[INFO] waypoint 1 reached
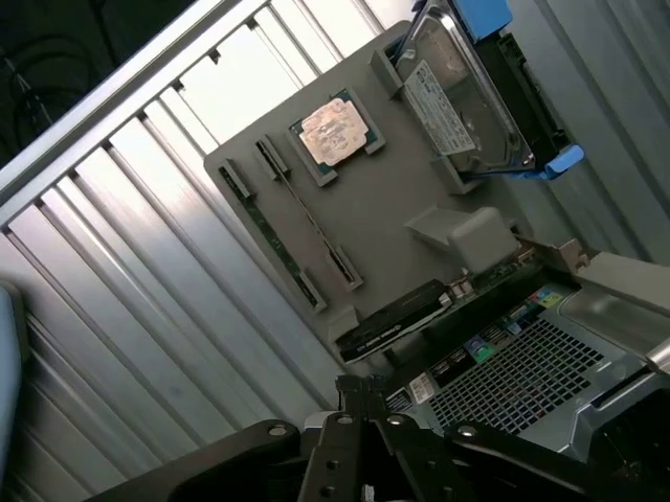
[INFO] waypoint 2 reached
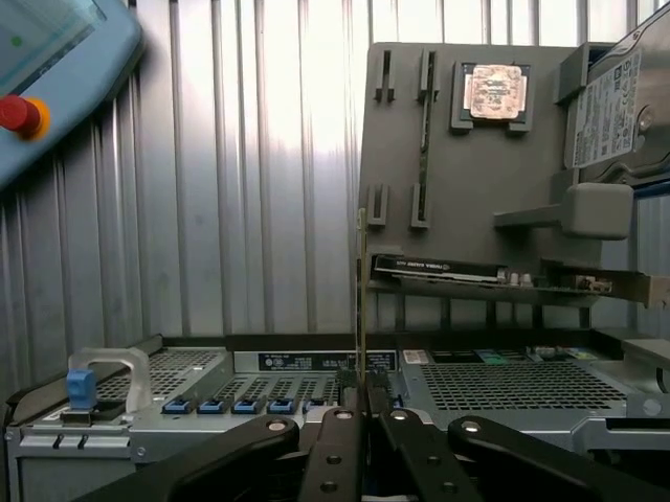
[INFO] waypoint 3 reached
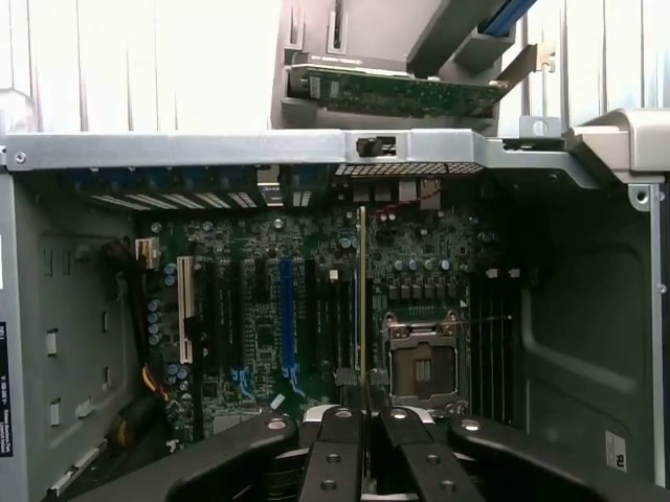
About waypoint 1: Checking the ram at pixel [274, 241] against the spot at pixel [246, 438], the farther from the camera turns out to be the ram at pixel [274, 241].
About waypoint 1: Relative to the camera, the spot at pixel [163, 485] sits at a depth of 7.8 centimetres.
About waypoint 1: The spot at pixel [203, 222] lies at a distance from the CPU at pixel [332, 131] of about 13.7 centimetres.
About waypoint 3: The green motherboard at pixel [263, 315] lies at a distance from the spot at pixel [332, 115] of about 18.2 centimetres.
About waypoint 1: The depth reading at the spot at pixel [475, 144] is 24.9 centimetres.
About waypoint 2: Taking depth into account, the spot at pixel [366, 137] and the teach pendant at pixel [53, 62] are 27.7 centimetres apart.
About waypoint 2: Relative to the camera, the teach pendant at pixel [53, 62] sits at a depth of 35.1 centimetres.
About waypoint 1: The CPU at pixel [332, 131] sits 32.8 centimetres from the camera.
